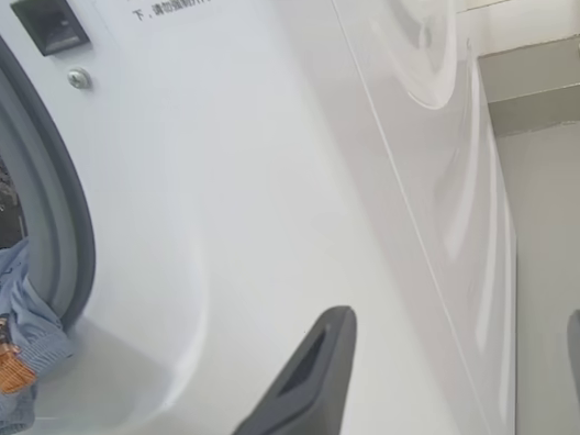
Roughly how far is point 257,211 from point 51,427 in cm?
25.8

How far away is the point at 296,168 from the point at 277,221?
26 mm

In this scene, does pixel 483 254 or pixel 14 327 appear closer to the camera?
pixel 14 327

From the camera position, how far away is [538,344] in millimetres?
479

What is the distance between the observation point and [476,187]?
398mm

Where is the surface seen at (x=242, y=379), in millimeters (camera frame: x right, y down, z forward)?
(-22, 80, 279)

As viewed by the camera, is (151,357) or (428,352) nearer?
(428,352)

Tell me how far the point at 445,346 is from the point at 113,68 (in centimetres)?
18.7

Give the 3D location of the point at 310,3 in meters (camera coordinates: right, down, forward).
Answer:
(0.007, -0.067, 0.177)

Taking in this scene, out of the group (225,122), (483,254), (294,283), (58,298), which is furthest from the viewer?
(483,254)

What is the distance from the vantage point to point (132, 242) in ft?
0.858

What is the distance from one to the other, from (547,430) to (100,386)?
335 millimetres

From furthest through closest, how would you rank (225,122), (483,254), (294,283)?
(483,254) → (294,283) → (225,122)

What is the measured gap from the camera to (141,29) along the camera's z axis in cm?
17.5

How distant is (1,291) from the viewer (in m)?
0.315

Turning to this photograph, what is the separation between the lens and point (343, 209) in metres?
0.193

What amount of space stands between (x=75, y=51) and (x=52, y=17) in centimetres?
1.2

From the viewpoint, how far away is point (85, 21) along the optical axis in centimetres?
20.0

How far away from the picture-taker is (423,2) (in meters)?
0.315

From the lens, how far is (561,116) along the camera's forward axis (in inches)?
27.83

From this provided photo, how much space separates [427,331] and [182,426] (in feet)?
0.523

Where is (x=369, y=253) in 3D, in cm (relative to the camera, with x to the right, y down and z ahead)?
(3.0, 1.4, 20.3)

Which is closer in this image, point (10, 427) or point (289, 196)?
point (289, 196)
